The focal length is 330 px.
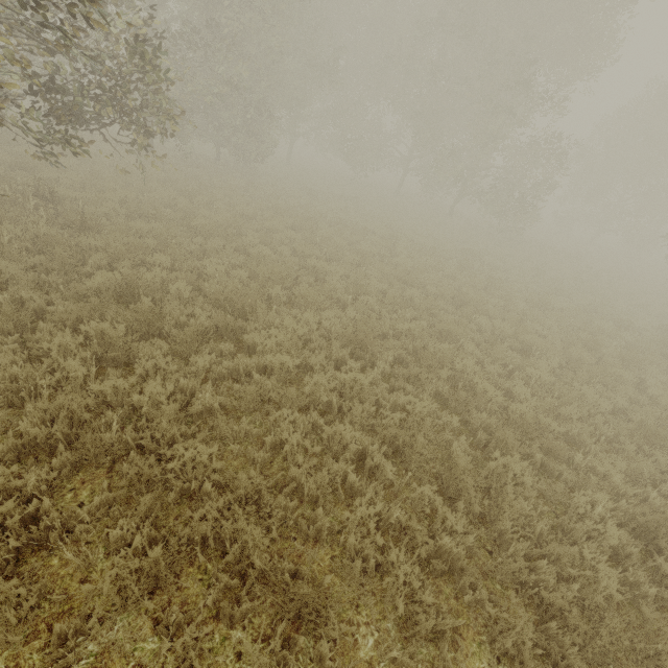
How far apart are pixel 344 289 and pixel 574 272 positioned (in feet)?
52.6

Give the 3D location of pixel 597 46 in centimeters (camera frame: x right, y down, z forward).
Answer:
(1345, -1468, 1705)

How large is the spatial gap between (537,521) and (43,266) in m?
9.81

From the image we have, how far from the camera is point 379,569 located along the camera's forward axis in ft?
12.2

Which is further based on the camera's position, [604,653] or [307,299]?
[307,299]

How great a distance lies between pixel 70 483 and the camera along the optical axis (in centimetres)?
375

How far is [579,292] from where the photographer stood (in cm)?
1536

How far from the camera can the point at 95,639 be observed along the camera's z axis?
2.78 m

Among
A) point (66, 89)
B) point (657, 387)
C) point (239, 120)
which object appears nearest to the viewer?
point (66, 89)

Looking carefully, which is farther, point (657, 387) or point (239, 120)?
point (239, 120)

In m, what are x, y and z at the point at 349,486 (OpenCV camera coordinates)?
(0.20, 2.00, 4.38)

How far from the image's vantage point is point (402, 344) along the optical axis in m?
7.58

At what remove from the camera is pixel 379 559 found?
140 inches

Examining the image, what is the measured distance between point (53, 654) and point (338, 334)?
584 cm

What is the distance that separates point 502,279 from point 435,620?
40.7ft

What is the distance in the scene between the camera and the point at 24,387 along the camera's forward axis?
4453 mm

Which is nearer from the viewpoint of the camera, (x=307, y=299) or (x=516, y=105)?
(x=307, y=299)

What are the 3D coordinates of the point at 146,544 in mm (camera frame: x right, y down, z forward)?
(-1793, 2013, 3197)

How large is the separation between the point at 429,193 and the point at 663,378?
2142 cm

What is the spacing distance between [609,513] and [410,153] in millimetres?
27694

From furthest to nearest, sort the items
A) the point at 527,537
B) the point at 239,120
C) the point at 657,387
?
the point at 239,120 → the point at 657,387 → the point at 527,537

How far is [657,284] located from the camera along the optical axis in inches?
824

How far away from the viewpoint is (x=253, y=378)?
5734 millimetres
